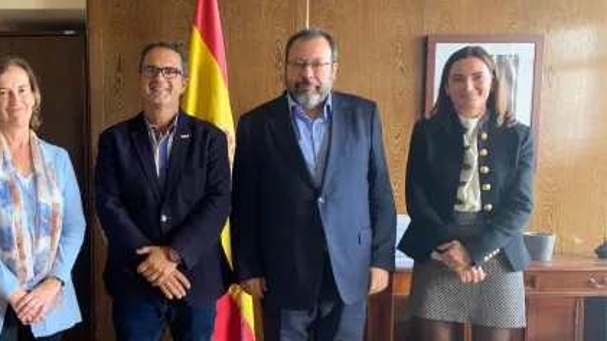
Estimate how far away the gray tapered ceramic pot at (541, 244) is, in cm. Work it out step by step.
Endpoints: (523, 236), (556, 236)
Physical size ≈ 11.5 cm
Size in the image = 556 − 523 = 33 px
Focal length ≈ 570 px
Distance from the camera = focal length × physical size / size in the image = 570 × 11.5 / 33 = 198.6 cm
